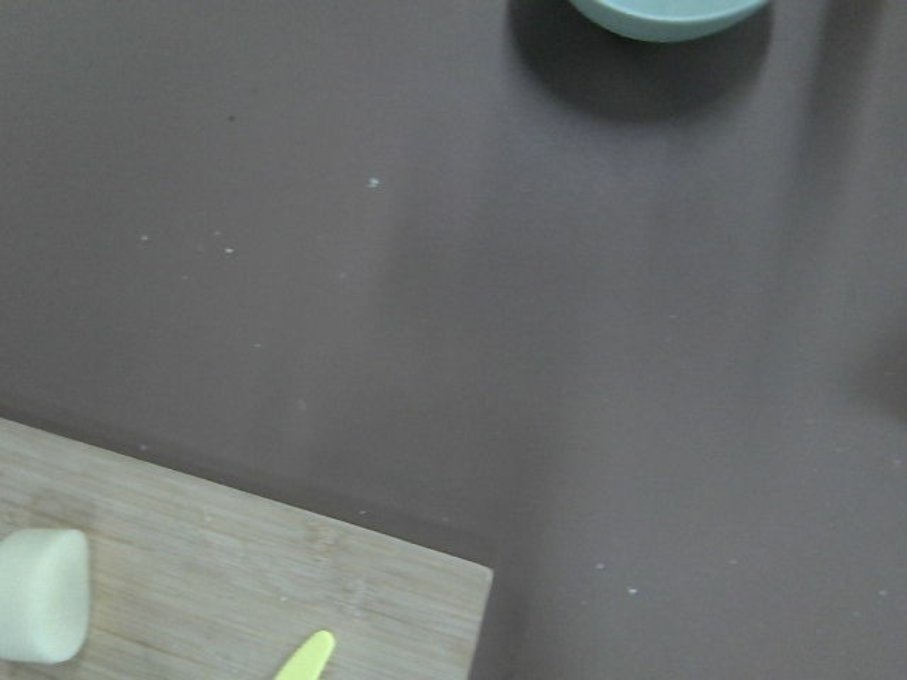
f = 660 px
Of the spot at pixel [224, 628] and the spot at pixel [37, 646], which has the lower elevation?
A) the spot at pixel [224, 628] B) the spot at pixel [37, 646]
A) the spot at pixel [224, 628]
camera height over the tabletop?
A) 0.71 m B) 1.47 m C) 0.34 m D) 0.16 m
C) 0.34 m
